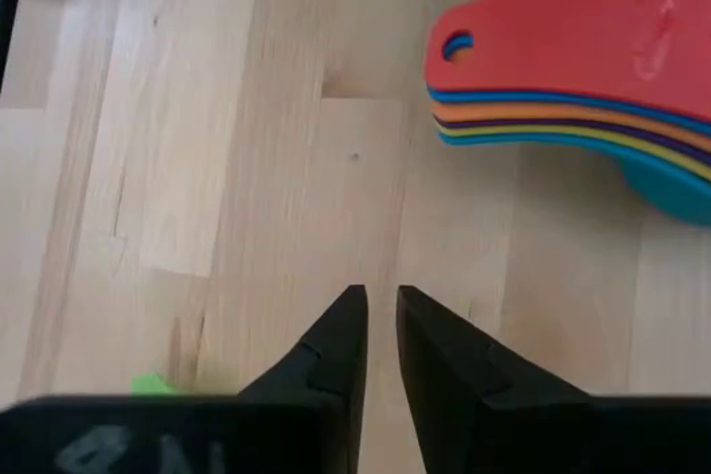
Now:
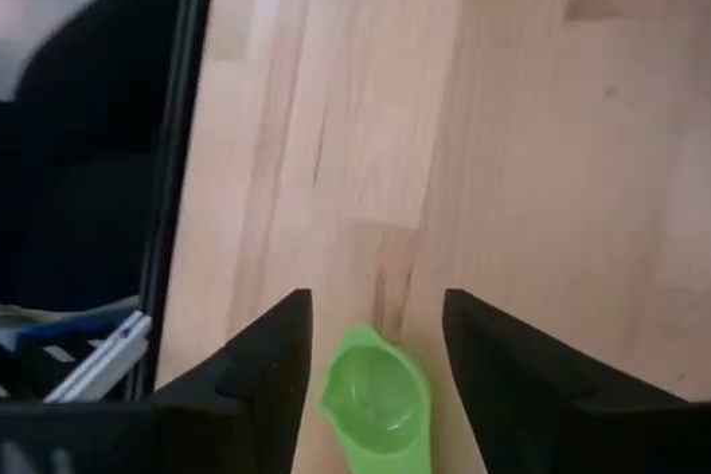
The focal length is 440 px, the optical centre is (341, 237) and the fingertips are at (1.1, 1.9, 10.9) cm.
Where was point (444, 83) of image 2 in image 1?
[229, 145]
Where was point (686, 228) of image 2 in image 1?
[411, 273]
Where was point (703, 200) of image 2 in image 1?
[421, 250]
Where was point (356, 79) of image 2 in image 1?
[154, 137]
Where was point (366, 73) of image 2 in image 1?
[162, 131]
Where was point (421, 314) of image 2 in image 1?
[213, 360]
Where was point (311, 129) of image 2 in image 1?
[110, 181]
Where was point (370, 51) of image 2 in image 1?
[166, 112]
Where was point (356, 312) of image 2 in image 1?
[155, 357]
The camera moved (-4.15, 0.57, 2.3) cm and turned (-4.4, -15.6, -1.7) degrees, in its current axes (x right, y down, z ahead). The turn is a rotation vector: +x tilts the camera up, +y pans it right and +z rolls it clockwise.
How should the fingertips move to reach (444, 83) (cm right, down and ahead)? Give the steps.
In image 1: (229, 145)
Lens distortion: small
With the camera's turn undone = (229, 145) rotated by (4.4, 15.6, 1.7) degrees = (353, 111)
Disparity in x = 353 − 444 = -91 px
Pixels from centre = 353 − 341 = 12 px
Depth = (focal length × move right − pixels from centre × move ahead) ÷ disparity = (440 × (-4.15) − 12 × 2.3) ÷ (-91) = (-1826 − 27.6) ÷ (-91) = -1853.6 ÷ (-91) = 20.4 cm
Right of the camera = (x − centre x) × depth ÷ focal length = (444 − 341) × 20.4 ÷ 440 = 4.8 cm
Down from the camera = (y − centre y) × depth ÷ focal length = (83 − 237) × 20.4 ÷ 440 = -7.1 cm
From the fingertips = (right, down, depth) − fingertips = (4.8, -7.1, 20.4) − (1.1, 1.9, 10.9) = (3.7, -9.0, 9.5) cm
Between the fingers? no
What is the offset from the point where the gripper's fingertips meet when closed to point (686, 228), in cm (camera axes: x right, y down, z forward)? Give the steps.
In image 1: (411, 273)
Lens distortion: small
With the camera's turn undone = (411, 273) rotated by (4.4, 15.6, 1.7) degrees = (542, 245)
Disparity in x = 542 − 686 = -144 px
Pixels from centre = 542 − 341 = 201 px
Depth = (focal length × move right − pixels from centre × move ahead) ÷ disparity = (440 × (-4.15) − 201 × 2.3) ÷ (-144) = (-1826 − 462.3) ÷ (-144) = -2288.3 ÷ (-144) = 15.9 cm
Right of the camera = (x − centre x) × depth ÷ focal length = (686 − 341) × 15.9 ÷ 440 = 12.5 cm
Down from the camera = (y − centre y) × depth ÷ focal length = (228 − 237) × 15.9 ÷ 440 = -0.3 cm
From the fingertips = (right, down, depth) − fingertips = (12.5, -0.3, 15.9) − (1.1, 1.9, 10.9) = (11.4, -2.2, 5.0) cm
Between the fingers? no
